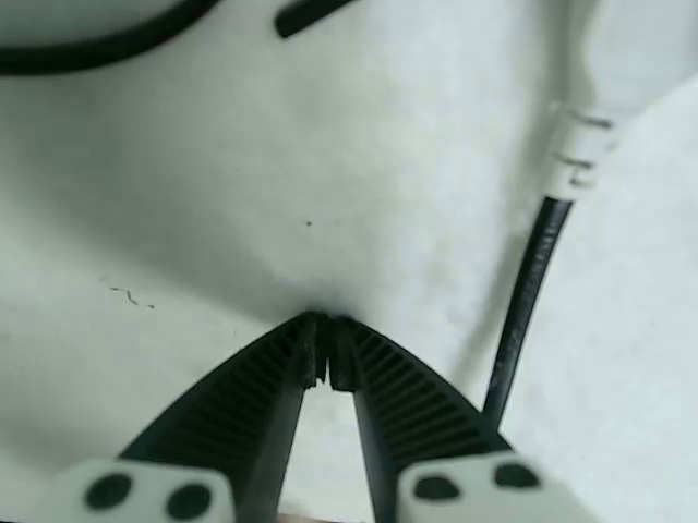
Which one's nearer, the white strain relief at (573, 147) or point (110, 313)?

The white strain relief at (573, 147)

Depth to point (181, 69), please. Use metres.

0.124 metres

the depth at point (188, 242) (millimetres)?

155 millimetres

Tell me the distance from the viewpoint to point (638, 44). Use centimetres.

10.5 centimetres

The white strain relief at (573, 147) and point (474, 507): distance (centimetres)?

9.0 centimetres

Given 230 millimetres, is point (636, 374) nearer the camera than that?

Yes

